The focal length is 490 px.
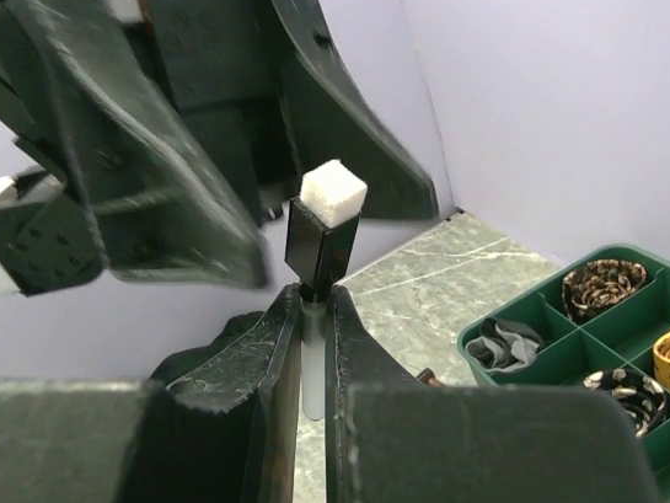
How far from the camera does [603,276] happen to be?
54.9cm

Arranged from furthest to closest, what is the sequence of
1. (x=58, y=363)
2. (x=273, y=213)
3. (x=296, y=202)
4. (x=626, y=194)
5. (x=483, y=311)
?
(x=58, y=363), (x=483, y=311), (x=626, y=194), (x=273, y=213), (x=296, y=202)

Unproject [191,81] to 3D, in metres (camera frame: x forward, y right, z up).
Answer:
(0.169, -0.051, 0.060)

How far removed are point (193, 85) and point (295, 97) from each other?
36 millimetres

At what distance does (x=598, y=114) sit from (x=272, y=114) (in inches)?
17.68

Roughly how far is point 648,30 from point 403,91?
421mm

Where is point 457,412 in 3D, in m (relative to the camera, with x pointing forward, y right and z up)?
(0.033, 0.008, -0.011)

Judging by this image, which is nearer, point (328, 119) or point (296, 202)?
point (296, 202)

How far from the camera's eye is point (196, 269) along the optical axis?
132 millimetres

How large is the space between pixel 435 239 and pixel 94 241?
0.66 meters

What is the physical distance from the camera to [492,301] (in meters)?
0.67

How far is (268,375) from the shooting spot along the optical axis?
0.08 meters

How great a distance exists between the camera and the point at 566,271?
550 mm

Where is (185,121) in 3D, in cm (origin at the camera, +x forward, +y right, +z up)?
(16.9, -5.3, 4.6)

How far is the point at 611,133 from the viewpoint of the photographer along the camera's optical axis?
1.641ft

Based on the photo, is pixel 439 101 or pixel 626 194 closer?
pixel 626 194

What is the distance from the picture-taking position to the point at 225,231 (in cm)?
10.9

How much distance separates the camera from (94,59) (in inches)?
5.27

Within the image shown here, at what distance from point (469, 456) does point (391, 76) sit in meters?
0.80

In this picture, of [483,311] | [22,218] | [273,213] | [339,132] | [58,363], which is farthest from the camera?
[58,363]

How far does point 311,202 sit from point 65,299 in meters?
0.74

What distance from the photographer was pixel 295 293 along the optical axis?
0.14m
